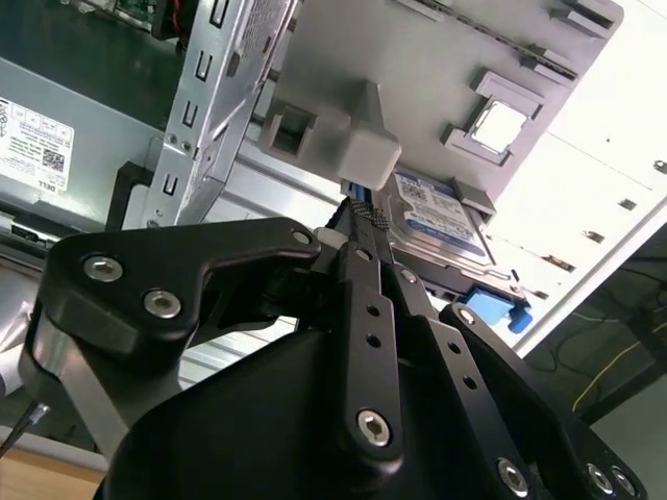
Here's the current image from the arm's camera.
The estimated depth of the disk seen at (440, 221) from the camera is twenty-nine centimetres.
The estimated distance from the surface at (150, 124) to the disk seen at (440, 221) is nineteen centimetres.
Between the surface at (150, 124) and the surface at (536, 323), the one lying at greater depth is the surface at (536, 323).
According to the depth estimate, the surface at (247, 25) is eighteen centimetres from the camera.
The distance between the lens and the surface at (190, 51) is seventeen centimetres.
